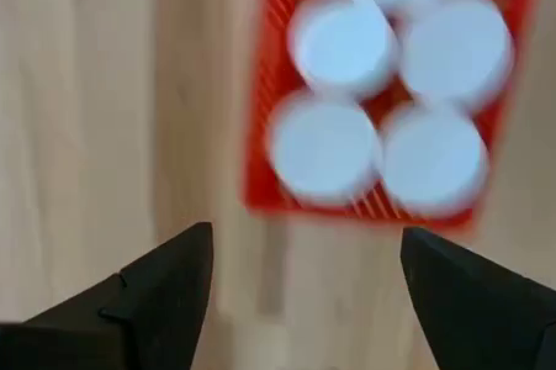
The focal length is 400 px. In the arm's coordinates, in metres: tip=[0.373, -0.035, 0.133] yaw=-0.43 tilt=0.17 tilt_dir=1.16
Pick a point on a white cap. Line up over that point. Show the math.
White cap: at (435, 165)
Where the gripper would land: (302, 197)
Offset right in the picture ≈ 0.055 m
Offset up in the picture ≈ 0.013 m
Picture right, in the arm's axes = (cos(yaw), sin(yaw)) = (cos(-0.43), sin(-0.43)) = (0.909, -0.417)
Picture up, in the arm's axes = (-sin(yaw), cos(yaw)) = (0.417, 0.909)
Move = offset right × picture right + offset up × picture up = 0.055 × (0.909, -0.417) + 0.013 × (0.417, 0.909) = (0.055, -0.011) m
Goal = tip + move = (0.373, -0.035) + (0.055, -0.011) = (0.428, -0.046) m
Length of the move = √(0.055² + (-0.011)²) = 0.056 m
Lined up before moving (within 0.02 m)? 0.056 ≥ 0.02, so no
